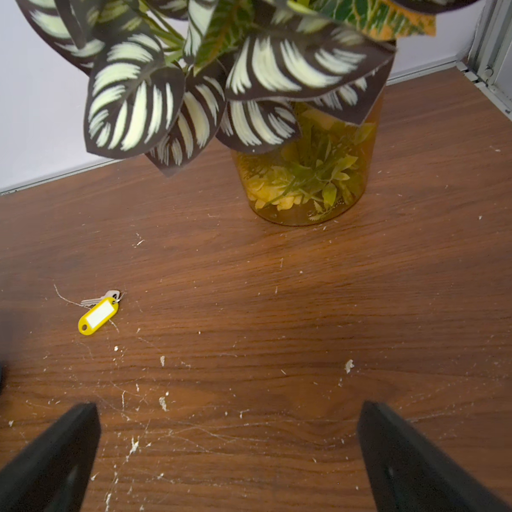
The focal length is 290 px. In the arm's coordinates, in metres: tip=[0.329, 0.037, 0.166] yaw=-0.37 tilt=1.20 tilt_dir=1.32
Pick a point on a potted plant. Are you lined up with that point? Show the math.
Potted plant: pixel (270, 79)
Spot straight below the gripper: (290, 478)
Offset right in the image ≈ 0.034 m, ignoring height (the point only appears left of the landing spot because of the viewpoint)
Offset up in the image ≈ 0.096 m
Image right, in the arm's axes = (cos(yaw), sin(yaw)) = (cos(-0.37), sin(-0.37)) = (0.932, -0.362)
Image up, in the arm's axes = (-sin(yaw), cos(yaw)) = (0.362, 0.932)
Move = offset right · image right + offset up · image up = 0.034 · (0.932, -0.362) + 0.096 · (0.362, 0.932) = (0.066, 0.077) m
Target = tip + move = (0.329, 0.037) + (0.066, 0.077) = (0.395, 0.114) m
Length of the move = √(0.066² + 0.077²) = 0.101 m
Lined up (within 0.02 m)? 0.101 ≥ 0.02, so no
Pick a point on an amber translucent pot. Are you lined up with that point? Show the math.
Amber translucent pot: pixel (304, 182)
Spot straight below the gripper: (290, 478)
Offset right in the image ≈ 0.055 m
Offset up in the image ≈ 0.208 m
Image right, in the arm's axes = (cos(yaw), sin(yaw)) = (cos(-0.37), sin(-0.37)) = (0.932, -0.362)
Image up, in the arm's axes = (-sin(yaw), cos(yaw)) = (0.362, 0.932)
Move = offset right · image right + offset up · image up = 0.055 · (0.932, -0.362) + 0.208 · (0.362, 0.932) = (0.127, 0.174) m
Target = tip + move = (0.329, 0.037) + (0.127, 0.174) = (0.456, 0.211) m
Length of the move = √(0.127² + 0.174²) = 0.215 m
Lined up (within 0.02 m)? 0.215 ≥ 0.02, so no
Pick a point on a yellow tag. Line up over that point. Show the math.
Yellow tag: pixel (103, 312)
Spot straight below the gripper: (290, 478)
Offset right in the image ≈ -0.187 m
Offset up in the image ≈ 0.148 m
Image right, in the arm's axes = (cos(yaw), sin(yaw)) = (cos(-0.37), sin(-0.37)) = (0.932, -0.362)
Image up, in the arm's axes = (-sin(yaw), cos(yaw)) = (0.362, 0.932)
Move = offset right · image right + offset up · image up = -0.187 · (0.932, -0.362) + 0.148 · (0.362, 0.932) = (-0.121, 0.206) m
Target = tip + move = (0.329, 0.037) + (-0.121, 0.206) = (0.208, 0.243) m
Length of the move = √((-0.121)² + 0.206²) = 0.239 m
Lined up before moving (within 0.02 m)? 0.239 ≥ 0.02, so no
